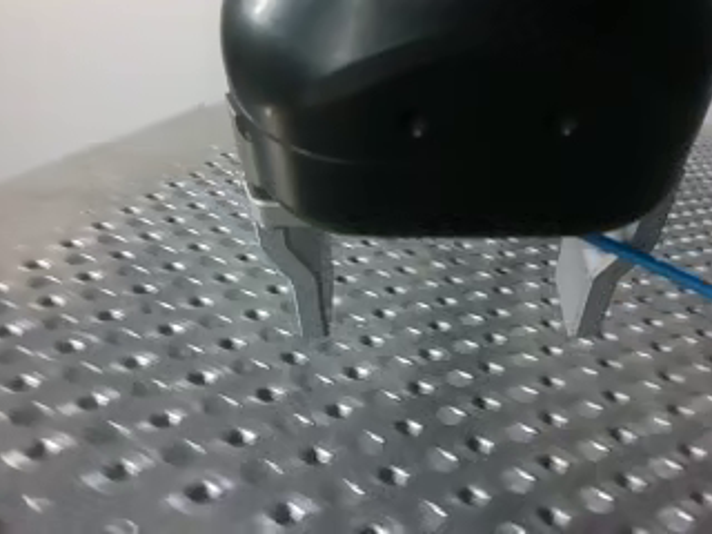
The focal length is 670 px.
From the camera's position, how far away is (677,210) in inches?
15.69

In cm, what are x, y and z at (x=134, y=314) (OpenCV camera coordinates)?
(-7.0, 1.5, 22.0)

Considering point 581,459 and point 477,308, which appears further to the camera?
point 477,308

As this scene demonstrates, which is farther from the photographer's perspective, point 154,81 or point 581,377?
point 154,81

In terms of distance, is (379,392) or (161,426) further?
(379,392)

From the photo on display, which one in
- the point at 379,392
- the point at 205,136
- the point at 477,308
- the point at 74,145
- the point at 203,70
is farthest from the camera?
the point at 74,145

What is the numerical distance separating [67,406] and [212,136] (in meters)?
0.26

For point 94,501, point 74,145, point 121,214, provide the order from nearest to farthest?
point 94,501
point 121,214
point 74,145

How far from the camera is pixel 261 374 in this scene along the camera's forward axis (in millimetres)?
199

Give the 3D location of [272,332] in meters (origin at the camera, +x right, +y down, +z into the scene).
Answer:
(-0.027, 0.021, 0.221)

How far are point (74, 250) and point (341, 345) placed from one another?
0.360ft

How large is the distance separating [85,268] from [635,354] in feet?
0.65

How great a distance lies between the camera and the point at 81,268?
244mm

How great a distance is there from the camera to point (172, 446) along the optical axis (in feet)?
0.55

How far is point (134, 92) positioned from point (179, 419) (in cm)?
126.6

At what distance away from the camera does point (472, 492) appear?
163 millimetres

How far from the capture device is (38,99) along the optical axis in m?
1.39

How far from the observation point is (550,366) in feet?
0.72

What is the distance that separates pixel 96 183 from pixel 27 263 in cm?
8.6

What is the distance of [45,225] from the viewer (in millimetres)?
273

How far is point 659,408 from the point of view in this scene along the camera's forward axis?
0.673ft

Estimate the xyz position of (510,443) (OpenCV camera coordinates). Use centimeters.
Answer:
(4.2, 4.8, 18.2)
